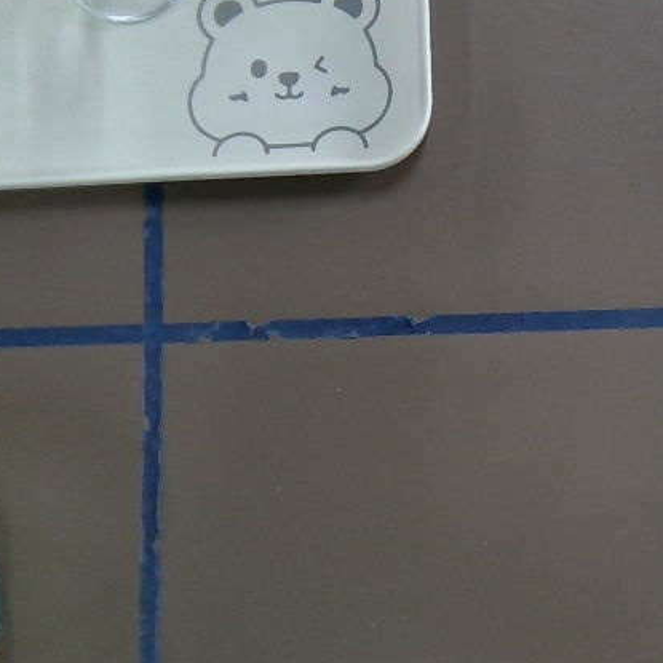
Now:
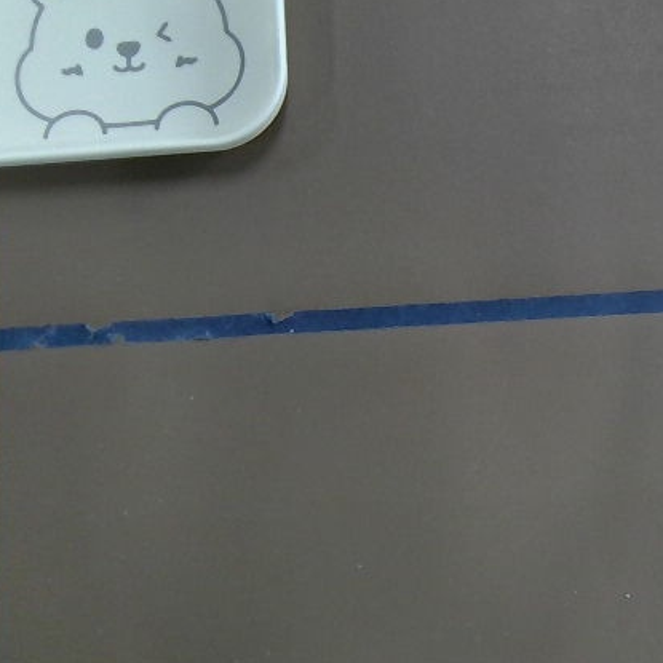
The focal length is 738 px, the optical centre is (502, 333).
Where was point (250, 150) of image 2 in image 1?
[395, 171]
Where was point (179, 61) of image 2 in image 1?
[334, 91]
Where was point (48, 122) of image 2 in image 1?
[217, 141]
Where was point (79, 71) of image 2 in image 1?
[244, 97]
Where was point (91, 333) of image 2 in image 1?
[251, 329]
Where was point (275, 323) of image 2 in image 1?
[414, 325]
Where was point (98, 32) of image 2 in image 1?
[262, 63]
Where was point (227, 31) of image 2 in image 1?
[377, 64]
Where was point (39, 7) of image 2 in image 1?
[209, 39]
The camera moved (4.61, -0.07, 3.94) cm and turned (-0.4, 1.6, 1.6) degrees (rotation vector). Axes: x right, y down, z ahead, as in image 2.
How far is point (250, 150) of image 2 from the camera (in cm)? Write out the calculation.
Match in image 1: (395, 171)
Lens distortion: small
Corrected for the turn = (395, 171) rotated by (0.4, -1.6, -1.6) degrees = (369, 168)
Parallax in x = 369 - 250 = 119 px
Pixels from centre = 369 - 502 = -133 px
Depth = (focal length · move right - pixels from centre · move ahead) / parallax = (738 · 4.61 - (-133) · 3.94) / 119 = (3402.18 - (-524.02)) / 119 = 3926.2 / 119 = 33.0 cm
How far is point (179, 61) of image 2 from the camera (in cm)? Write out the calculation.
Match in image 1: (334, 91)
Lens distortion: small
Corrected for the turn = (334, 91) rotated by (0.4, -1.6, -1.6) degrees = (305, 89)
Parallax in x = 305 - 179 = 126 px
Pixels from centre = 305 - 502 = -197 px
Depth = (focal length · move right - pixels from centre · move ahead) / parallax = (738 · 4.61 - (-197) · 3.94) / 126 = (3402.18 - (-776.18)) / 126 = 4178.36 / 126 = 33.2 cm
